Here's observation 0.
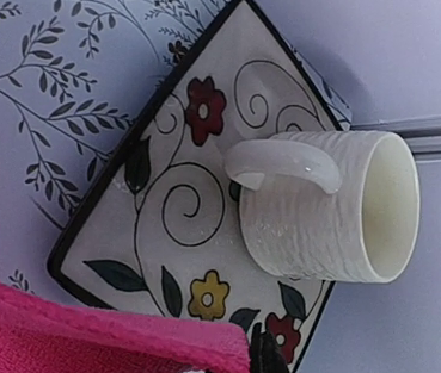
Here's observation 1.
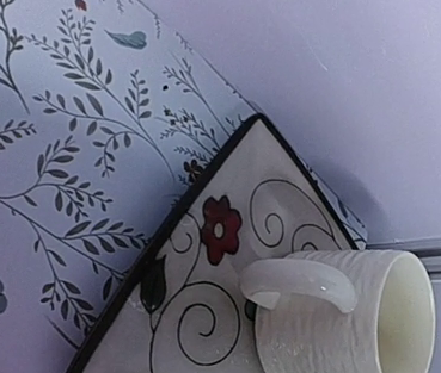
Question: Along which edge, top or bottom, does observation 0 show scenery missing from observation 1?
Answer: bottom

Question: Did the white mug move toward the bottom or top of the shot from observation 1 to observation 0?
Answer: top

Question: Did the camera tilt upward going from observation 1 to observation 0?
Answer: no

